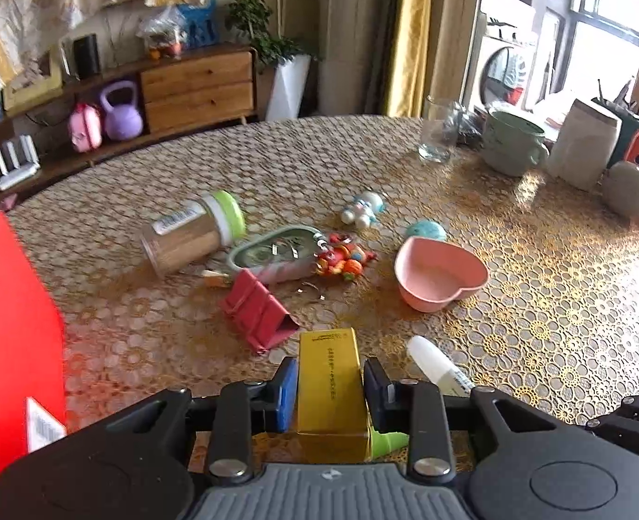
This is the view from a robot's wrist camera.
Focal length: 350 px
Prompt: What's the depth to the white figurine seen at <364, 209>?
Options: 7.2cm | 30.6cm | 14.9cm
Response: 30.6cm

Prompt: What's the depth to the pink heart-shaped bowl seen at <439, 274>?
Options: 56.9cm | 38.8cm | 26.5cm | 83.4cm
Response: 26.5cm

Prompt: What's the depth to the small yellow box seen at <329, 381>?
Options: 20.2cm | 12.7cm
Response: 12.7cm

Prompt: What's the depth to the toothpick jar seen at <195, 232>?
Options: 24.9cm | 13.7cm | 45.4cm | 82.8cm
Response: 24.9cm

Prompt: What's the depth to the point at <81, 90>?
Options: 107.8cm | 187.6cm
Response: 107.8cm

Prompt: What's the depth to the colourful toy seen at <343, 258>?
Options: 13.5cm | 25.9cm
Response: 25.9cm

